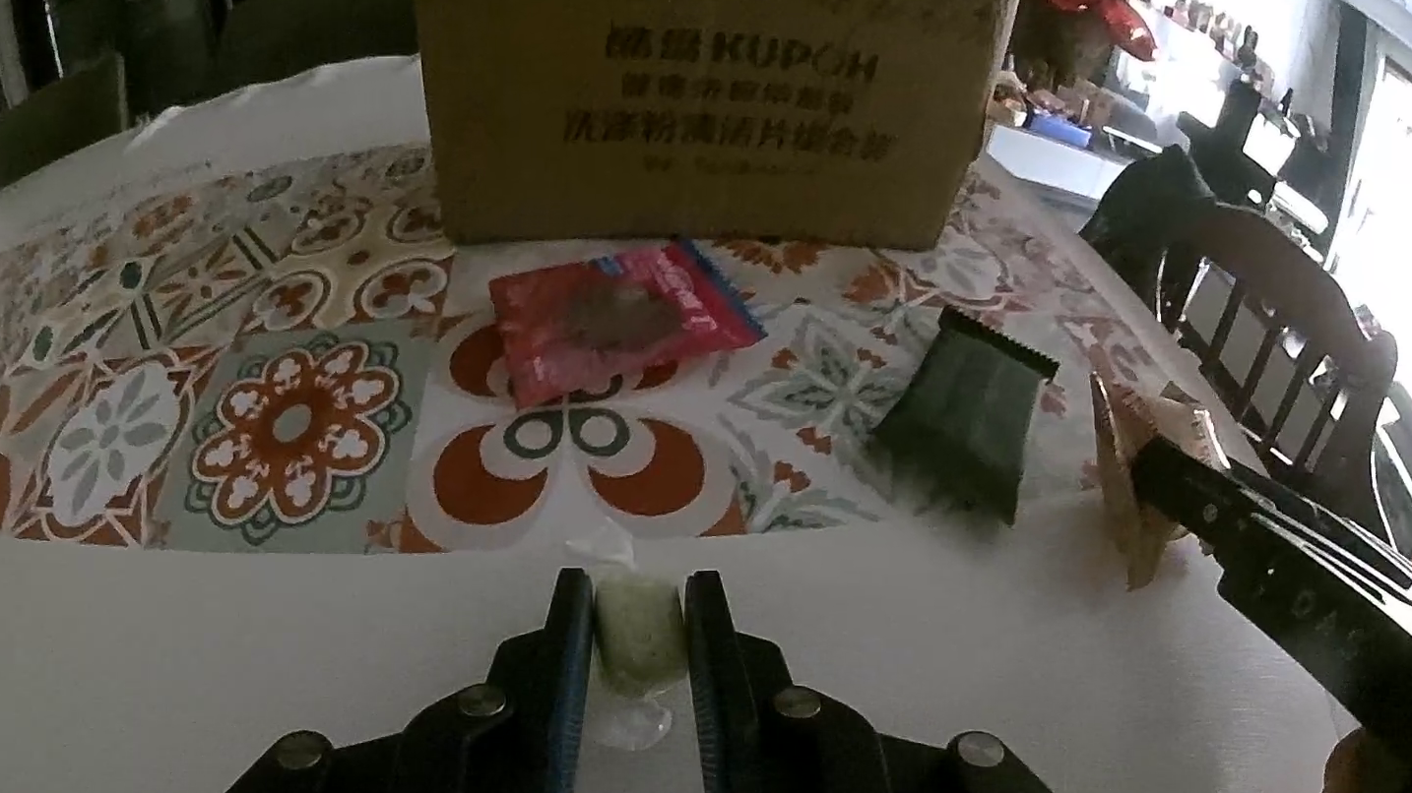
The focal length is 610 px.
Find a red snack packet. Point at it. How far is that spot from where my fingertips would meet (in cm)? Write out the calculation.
Where the fingertips would meet: pixel (636, 593), depth ~ 13.1 cm
Red snack packet: pixel (620, 327), depth ~ 18.4 cm
Forward = object depth - fingertip depth = 18.4 - 13.1 = 5.3 cm
Right of the fingertips ~ -0.5 cm
Down from the fingertips ~ -6.8 cm
Straight-line distance = sqrt(forward**2 + right**2 + down**2) = sqrt(5.3**2 + (-0.5)**2 + (-6.8)**2) = 8.6 cm
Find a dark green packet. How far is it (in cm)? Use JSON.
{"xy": [964, 410], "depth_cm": 17.4}
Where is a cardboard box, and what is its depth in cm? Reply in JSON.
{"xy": [704, 83], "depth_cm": 19.2}
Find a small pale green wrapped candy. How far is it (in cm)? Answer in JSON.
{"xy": [639, 638], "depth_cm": 10.9}
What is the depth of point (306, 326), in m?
0.206
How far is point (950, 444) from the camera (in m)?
0.166
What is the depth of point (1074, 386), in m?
0.203
